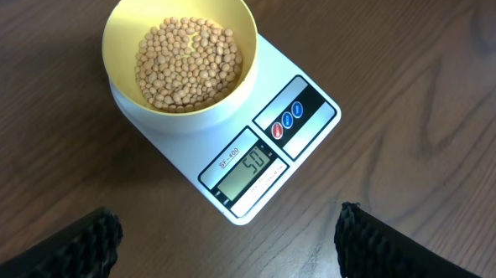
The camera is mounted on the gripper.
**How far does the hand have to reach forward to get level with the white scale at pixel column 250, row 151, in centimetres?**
14.8 cm

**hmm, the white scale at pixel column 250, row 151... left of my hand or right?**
Right

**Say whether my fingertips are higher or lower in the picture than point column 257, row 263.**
Higher

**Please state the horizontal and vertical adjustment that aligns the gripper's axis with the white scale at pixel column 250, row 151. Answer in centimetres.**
Right 1.9 cm / down 6.0 cm

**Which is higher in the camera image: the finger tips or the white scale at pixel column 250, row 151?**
The white scale at pixel column 250, row 151

